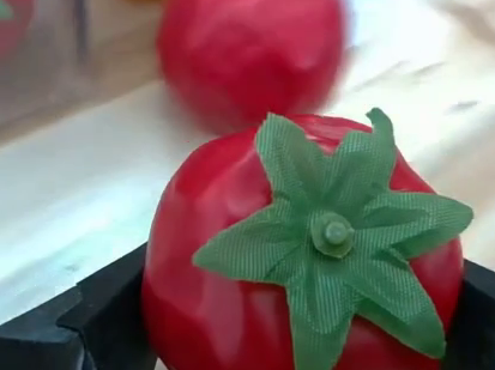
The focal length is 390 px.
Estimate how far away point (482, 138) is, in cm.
19.7
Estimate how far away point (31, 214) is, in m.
0.138
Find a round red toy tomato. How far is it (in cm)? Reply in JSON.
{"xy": [303, 274], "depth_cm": 6.0}
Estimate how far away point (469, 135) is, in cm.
19.5
